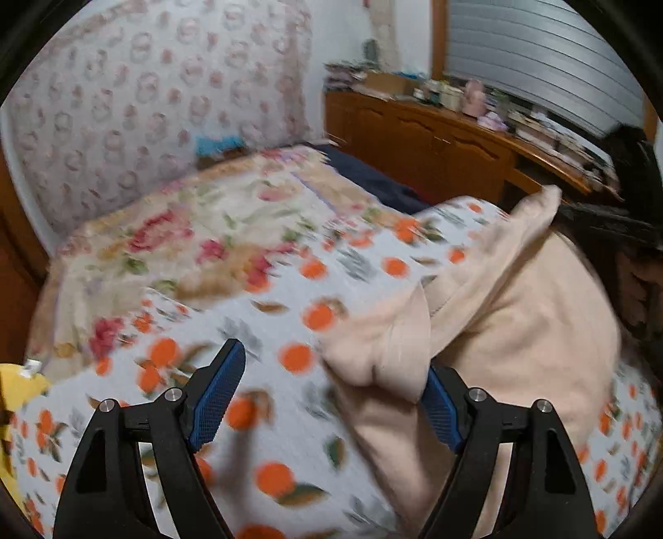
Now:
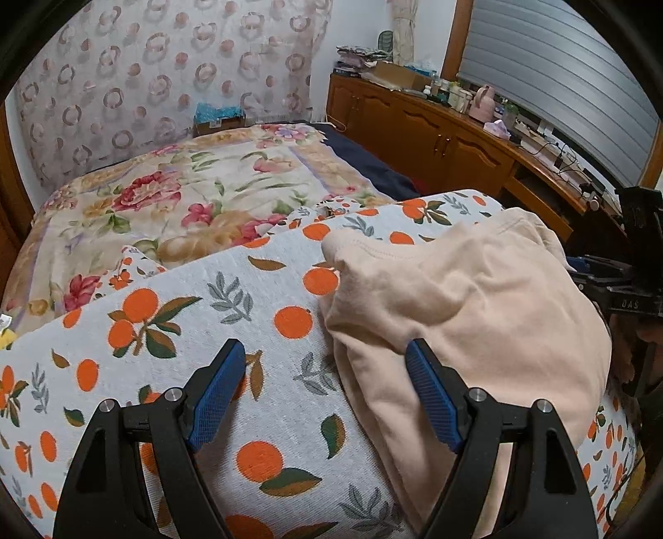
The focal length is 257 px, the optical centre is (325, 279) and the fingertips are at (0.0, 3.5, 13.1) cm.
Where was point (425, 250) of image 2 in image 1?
[419, 272]
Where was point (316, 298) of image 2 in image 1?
[317, 335]
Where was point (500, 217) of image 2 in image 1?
[496, 224]
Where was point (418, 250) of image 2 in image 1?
[412, 273]
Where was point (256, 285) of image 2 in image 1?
[263, 328]
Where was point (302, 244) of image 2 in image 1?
[300, 283]
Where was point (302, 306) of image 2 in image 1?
[304, 343]
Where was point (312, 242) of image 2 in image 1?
[309, 281]
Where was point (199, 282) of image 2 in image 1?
[213, 328]
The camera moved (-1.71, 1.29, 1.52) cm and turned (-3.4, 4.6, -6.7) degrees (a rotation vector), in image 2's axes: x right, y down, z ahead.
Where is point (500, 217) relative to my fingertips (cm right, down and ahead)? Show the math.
Match in image 1: (496, 224)
Lens distortion: too large to triangulate
Depth ≈ 18.4 cm
Right of the camera ≈ 15.5 cm
Down from the camera ≈ -5.4 cm
Offset = (right, down, depth) − fingertips = (15.5, -5.4, 18.4) − (0.0, 3.5, 13.1) = (15.5, -8.9, 5.3) cm
Is that point where the fingertips would close? no
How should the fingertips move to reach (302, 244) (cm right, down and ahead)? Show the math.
Match in image 1: (300, 283)
Lens distortion: small
With the camera's turn undone = (300, 283) rotated by (3.4, -4.6, 6.7) degrees = (280, 264)
Parallax in x = 280 − 302 = -22 px
Pixels from centre = 280 − 325 = -45 px
Depth = (focal length × move right − pixels from centre × move ahead) ÷ parallax = (257 × (-1.71) − (-45) × 1.52) ÷ (-22) = (-439.47 − (-68.4)) ÷ (-22) = -371.07 ÷ (-22) = 16.9 cm
Right of the camera = (x − centre x) × depth ÷ focal length = (302 − 325) × 16.9 ÷ 257 = -1.5 cm
Down from the camera = (y − centre y) × depth ÷ focal length = (244 − 279) × 16.9 ÷ 257 = -2.3 cm
Offset = (right, down, depth) − fingertips = (-1.5, -2.3, 16.9) − (0.0, 3.5, 13.1) = (-1.5, -5.8, 3.8) cm
Is that point where the fingertips would close? no
